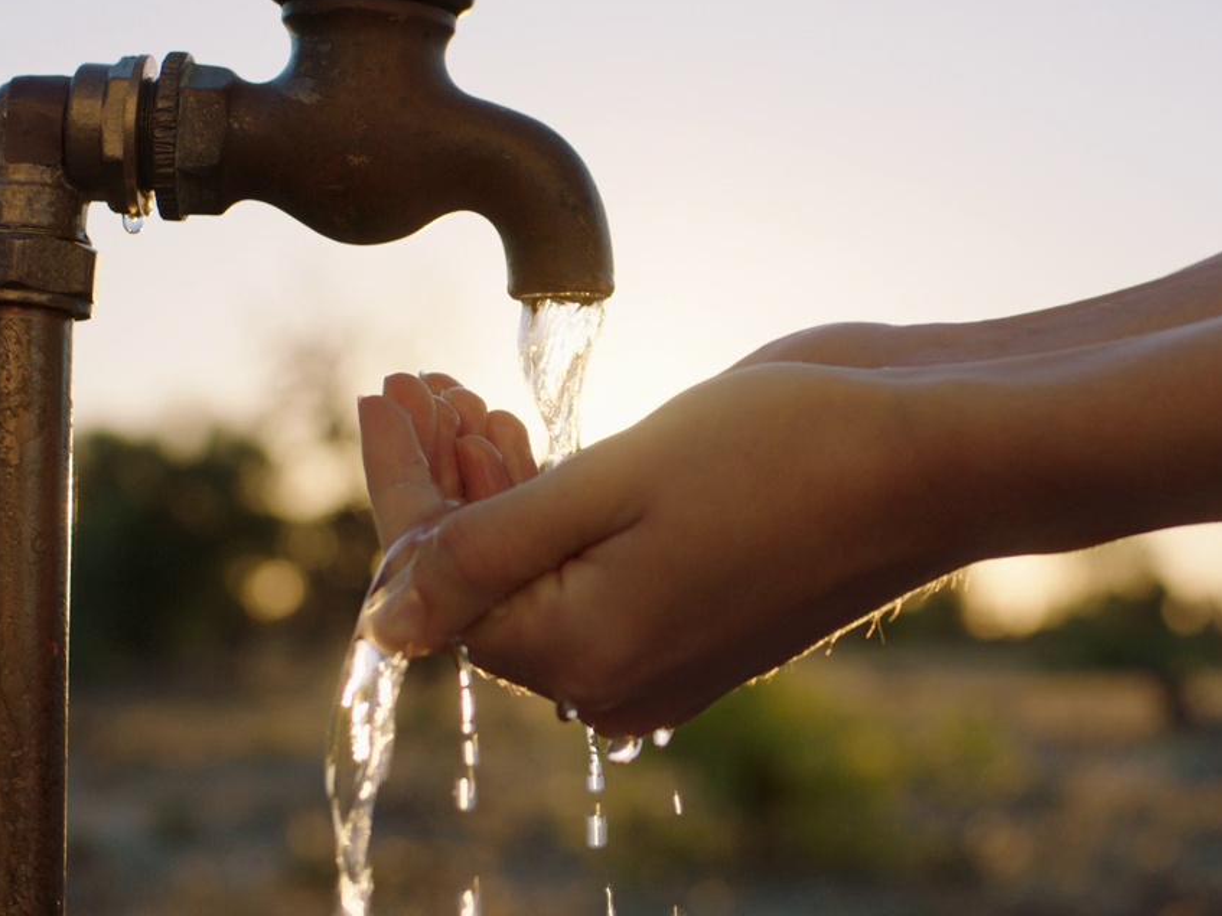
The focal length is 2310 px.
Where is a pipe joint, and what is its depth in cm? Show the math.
Position in the image: (23, 208)
Opposite edges: (22, 305), (28, 78)
Size in pixels = √((28 - 22)² + (305 - 78)²) = 227 px
Actual size ≈ 5.8 cm
Depth = focal length · actual size / size in pixels = 2310 · 5.8 / 227 = 59.0 cm
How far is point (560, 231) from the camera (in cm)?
61.3
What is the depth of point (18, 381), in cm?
57.9
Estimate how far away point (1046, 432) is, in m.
0.491
